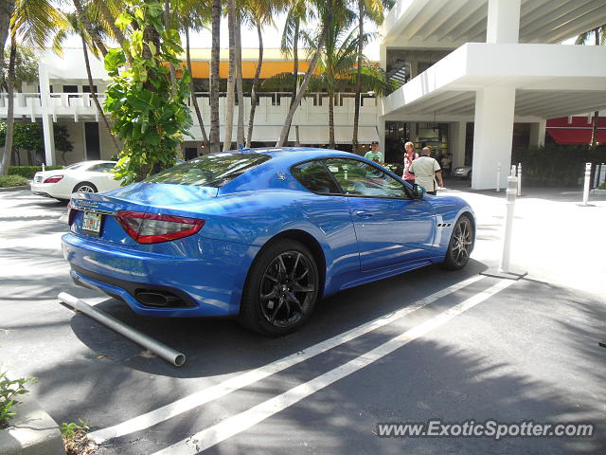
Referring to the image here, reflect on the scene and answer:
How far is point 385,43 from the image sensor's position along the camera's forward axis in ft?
88.0

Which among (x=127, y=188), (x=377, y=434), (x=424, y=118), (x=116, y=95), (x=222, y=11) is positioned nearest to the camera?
(x=377, y=434)

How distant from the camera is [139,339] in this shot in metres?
3.36

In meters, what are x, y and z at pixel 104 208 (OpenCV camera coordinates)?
(-1.47, -0.14, 3.39)

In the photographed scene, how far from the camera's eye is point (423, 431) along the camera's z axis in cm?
245

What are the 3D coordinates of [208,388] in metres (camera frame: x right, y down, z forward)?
(-0.59, 1.01, 2.87)

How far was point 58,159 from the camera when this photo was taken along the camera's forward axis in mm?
31219

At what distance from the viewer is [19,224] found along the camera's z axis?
31.2 feet

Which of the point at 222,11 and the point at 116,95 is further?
the point at 222,11

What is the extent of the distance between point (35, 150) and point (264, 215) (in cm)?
3190

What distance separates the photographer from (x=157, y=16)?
6.45m

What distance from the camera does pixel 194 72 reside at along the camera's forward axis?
26641 millimetres

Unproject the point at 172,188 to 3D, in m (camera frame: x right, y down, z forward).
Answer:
(-1.04, -0.32, 3.66)

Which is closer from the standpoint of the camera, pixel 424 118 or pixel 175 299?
pixel 175 299

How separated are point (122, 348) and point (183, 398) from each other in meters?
0.92

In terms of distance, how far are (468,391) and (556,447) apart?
0.59 m

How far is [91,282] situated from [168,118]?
389cm

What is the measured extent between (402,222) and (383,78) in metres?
21.9

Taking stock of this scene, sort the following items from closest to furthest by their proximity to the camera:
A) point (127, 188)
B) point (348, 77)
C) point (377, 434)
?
point (377, 434)
point (127, 188)
point (348, 77)

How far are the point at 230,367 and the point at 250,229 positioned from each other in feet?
3.15

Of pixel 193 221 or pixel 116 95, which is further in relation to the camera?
pixel 116 95

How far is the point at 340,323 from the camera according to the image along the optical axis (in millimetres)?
3945

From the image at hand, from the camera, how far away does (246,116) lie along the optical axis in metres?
26.7
